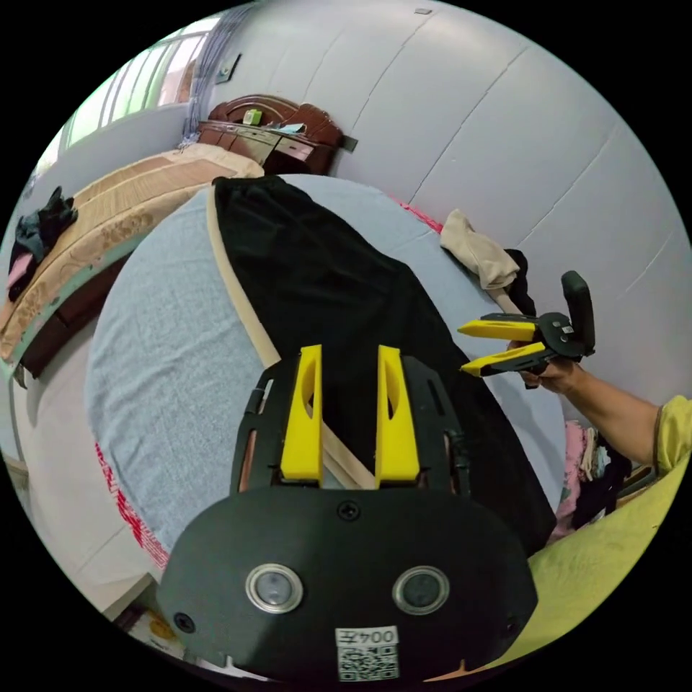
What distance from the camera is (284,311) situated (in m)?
0.264

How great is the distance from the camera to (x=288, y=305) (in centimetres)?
26.9

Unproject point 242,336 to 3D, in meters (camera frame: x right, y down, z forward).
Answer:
(-0.136, -0.020, 0.234)

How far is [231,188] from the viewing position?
1.053 feet

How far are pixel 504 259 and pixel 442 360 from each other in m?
0.622

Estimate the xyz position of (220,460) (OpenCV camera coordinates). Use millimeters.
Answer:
(-131, 109, 163)

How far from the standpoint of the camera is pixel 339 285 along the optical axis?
0.319 metres

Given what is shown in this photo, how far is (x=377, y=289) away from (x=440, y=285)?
262 mm

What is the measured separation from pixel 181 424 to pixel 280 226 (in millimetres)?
351

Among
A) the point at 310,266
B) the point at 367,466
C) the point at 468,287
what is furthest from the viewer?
the point at 468,287

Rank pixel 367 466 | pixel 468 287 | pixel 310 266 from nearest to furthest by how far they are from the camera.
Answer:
1. pixel 367 466
2. pixel 310 266
3. pixel 468 287

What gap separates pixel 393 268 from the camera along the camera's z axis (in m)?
0.401

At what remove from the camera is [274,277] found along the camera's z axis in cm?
27.9

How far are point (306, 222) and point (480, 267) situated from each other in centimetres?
56.5

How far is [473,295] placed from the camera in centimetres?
57.8

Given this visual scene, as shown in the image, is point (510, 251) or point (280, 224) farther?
point (510, 251)

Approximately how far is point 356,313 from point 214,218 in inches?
13.25

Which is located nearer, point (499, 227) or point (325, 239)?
point (325, 239)

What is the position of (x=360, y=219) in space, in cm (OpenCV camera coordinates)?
(3.1, -39.1, 52.3)

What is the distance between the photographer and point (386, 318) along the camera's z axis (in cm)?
32.7

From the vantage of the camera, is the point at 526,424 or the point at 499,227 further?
the point at 499,227

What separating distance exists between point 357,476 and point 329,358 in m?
0.145

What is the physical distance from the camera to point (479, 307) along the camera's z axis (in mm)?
558
